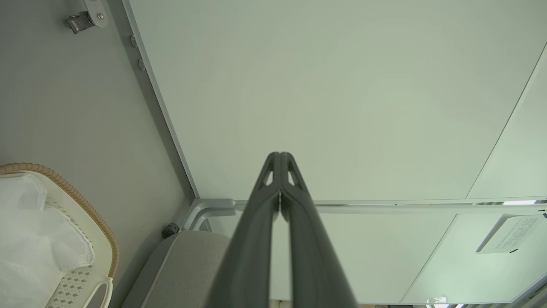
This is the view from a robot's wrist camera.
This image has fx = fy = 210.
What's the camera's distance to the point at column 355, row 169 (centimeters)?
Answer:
The depth is 78.1 cm.
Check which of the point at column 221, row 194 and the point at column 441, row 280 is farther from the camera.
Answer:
It would be the point at column 441, row 280.
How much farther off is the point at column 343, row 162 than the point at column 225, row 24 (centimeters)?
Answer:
Something like 22.1 cm.
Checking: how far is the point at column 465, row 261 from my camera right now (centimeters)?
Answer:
Close to 103.3 cm.
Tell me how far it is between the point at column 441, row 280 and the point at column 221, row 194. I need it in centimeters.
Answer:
My estimate is 135.5 cm.
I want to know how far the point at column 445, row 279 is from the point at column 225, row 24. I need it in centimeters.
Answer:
~168.5 cm
